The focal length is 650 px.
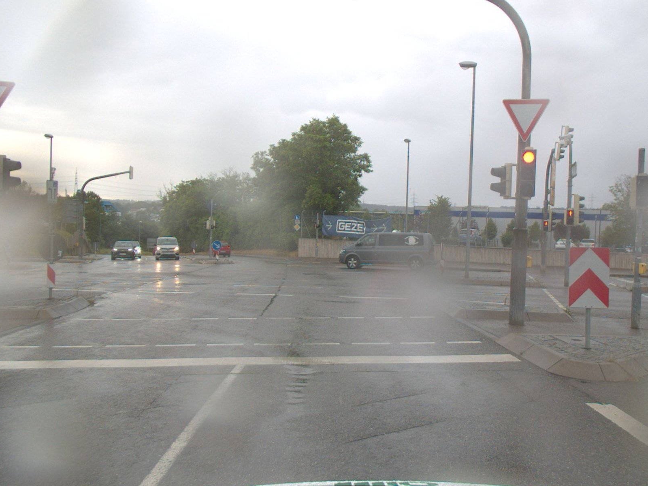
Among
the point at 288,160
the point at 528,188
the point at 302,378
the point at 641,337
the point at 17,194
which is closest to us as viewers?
the point at 302,378

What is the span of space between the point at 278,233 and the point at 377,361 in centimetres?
5784

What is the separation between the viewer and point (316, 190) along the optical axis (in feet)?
176

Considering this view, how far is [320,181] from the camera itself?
54.8m

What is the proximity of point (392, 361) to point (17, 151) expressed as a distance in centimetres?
761

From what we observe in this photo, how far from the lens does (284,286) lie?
21295 millimetres

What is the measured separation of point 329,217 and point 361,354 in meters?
42.3

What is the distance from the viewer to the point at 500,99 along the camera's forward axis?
466 inches

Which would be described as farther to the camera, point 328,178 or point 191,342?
point 328,178

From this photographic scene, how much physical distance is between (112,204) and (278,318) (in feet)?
16.9

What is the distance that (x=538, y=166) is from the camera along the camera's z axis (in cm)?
840

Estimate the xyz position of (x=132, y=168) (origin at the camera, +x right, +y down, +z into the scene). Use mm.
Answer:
(-13919, -5166, 48093)

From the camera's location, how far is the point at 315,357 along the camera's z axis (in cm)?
840

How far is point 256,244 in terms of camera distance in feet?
247

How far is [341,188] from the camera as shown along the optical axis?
54.8 meters

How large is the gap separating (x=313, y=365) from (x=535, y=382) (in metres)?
2.89

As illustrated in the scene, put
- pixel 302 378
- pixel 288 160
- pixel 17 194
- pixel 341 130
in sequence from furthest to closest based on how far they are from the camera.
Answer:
1. pixel 288 160
2. pixel 341 130
3. pixel 17 194
4. pixel 302 378

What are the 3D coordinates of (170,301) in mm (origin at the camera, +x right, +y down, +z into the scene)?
(-3844, 1390, 16550)

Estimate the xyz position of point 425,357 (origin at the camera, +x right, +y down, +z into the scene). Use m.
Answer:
(1.31, 1.42, 8.47)

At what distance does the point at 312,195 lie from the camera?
177 feet

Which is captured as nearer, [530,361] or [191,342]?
[530,361]

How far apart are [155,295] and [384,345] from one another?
10.6 metres

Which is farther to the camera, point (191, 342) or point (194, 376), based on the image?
point (191, 342)
